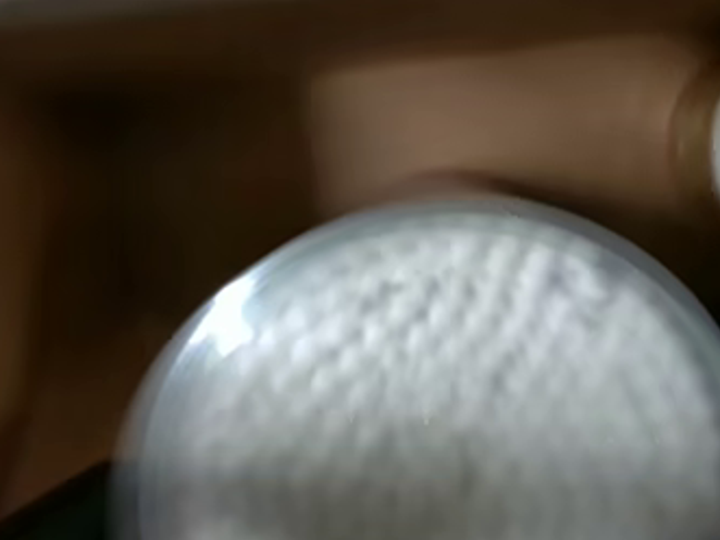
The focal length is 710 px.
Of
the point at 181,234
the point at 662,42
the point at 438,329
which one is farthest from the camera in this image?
the point at 181,234

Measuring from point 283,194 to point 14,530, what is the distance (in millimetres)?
103

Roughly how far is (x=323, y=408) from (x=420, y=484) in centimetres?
1.4

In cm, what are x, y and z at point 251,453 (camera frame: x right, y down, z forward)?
(-1.2, 2.1, 8.2)

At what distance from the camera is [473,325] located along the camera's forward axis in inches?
3.09

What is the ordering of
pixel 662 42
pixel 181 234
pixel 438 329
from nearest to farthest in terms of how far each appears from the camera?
pixel 438 329 < pixel 662 42 < pixel 181 234

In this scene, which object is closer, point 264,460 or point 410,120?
point 264,460

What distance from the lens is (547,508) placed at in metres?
0.078

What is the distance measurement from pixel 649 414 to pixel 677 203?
10.0 centimetres

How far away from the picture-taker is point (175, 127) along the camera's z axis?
0.168 metres

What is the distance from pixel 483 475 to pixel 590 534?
1.4cm

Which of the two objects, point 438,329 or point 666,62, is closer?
point 438,329

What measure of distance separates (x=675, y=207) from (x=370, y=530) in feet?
0.387

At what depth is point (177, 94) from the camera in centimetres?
16.4

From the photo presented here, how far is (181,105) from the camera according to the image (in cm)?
16.7

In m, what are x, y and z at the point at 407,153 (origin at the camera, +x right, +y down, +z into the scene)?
(0.012, -0.027, 0.165)

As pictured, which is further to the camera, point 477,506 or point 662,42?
point 662,42

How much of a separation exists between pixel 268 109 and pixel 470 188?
1.97 inches

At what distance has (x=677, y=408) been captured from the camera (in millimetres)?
76

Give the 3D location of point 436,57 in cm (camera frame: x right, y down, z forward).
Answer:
(1.7, -4.7, 15.4)

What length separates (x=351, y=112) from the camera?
164 millimetres

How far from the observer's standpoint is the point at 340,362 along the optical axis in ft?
0.264

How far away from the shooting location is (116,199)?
0.563ft
